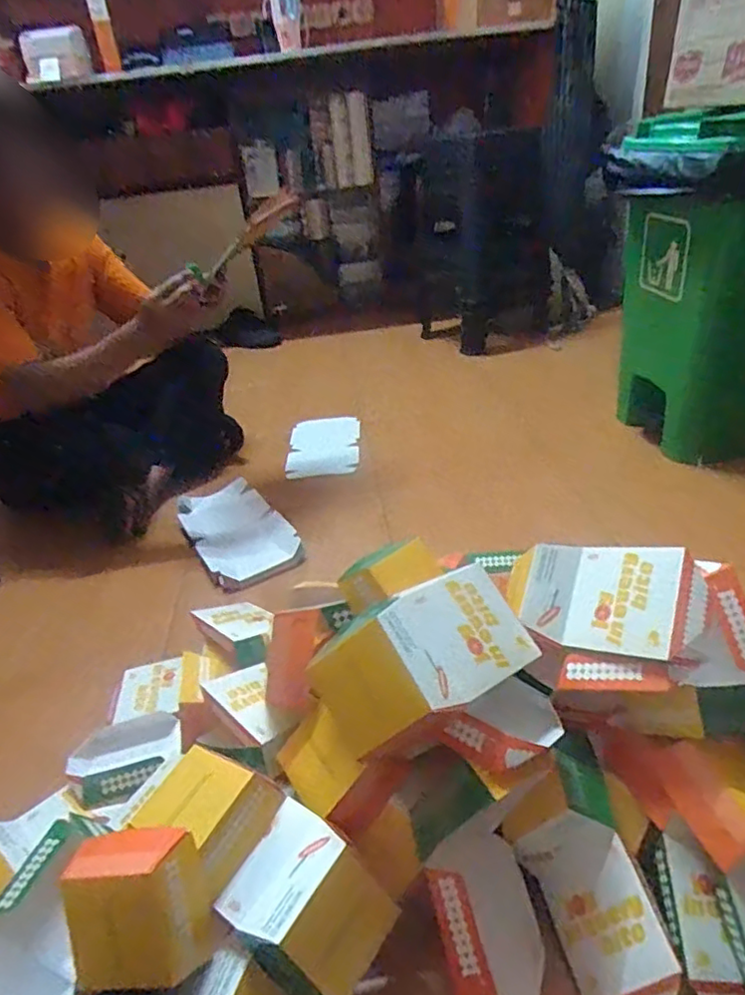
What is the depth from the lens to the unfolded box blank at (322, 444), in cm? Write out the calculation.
Edge pixels: (286, 455), (360, 455)
Physical size across the view ≈ 18.4 cm
Size in pixels = 360 − 286 = 74 px
Focal length ≈ 620 px
Depth = focal length × physical size ÷ size in pixels = 620 × 18.4 ÷ 74 = 154.2 cm
